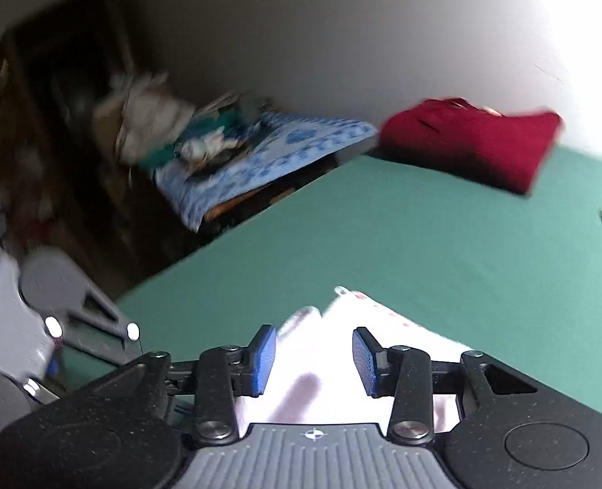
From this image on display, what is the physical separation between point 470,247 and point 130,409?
1.152ft

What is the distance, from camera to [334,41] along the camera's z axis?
0.732 m

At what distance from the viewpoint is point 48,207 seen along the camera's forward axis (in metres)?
1.678

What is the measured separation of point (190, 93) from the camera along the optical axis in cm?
142.8

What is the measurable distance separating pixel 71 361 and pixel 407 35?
820 millimetres

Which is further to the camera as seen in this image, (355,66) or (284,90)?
(284,90)

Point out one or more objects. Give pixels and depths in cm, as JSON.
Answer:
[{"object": "plain white wall", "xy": [340, 41], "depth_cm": 72.1}]

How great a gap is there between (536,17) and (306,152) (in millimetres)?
533

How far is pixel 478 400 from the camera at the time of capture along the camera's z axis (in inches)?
2.35

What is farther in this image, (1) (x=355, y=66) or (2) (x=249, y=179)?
(1) (x=355, y=66)

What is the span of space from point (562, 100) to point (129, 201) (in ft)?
4.554

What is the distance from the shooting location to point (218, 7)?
0.941 m

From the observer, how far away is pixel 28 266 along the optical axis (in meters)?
0.153

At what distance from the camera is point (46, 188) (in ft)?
5.480

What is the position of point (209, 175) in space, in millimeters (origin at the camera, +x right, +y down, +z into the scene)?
(-201, -152, 703)

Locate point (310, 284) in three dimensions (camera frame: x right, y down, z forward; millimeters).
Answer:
(10, 42, 350)

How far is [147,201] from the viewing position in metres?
1.228
